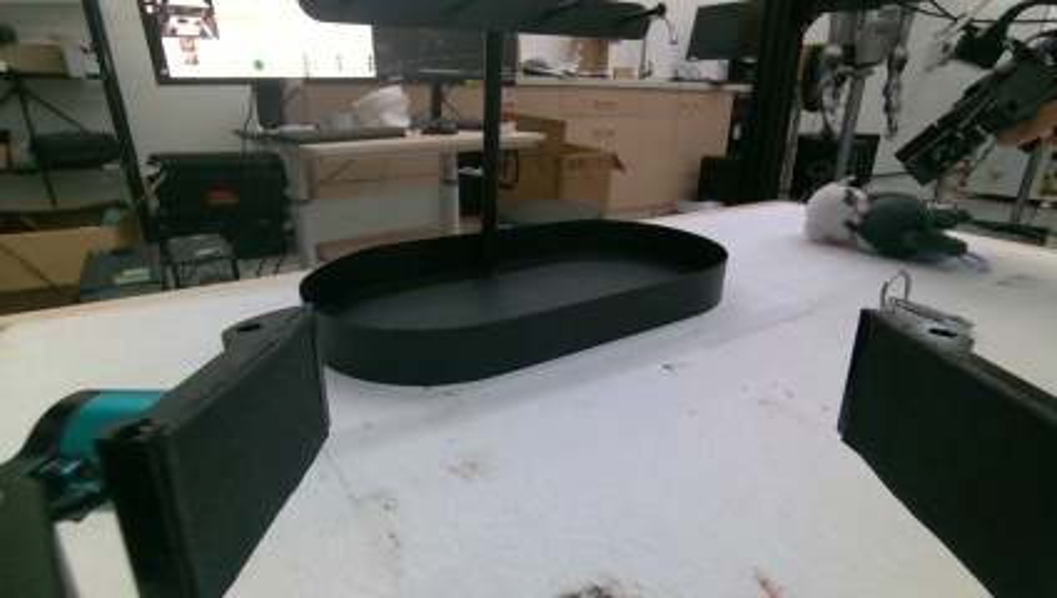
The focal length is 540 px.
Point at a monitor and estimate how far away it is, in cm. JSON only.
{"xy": [218, 41], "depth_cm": 139.3}
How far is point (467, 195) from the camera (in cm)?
272.9
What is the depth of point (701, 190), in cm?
335.1
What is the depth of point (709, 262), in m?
0.412
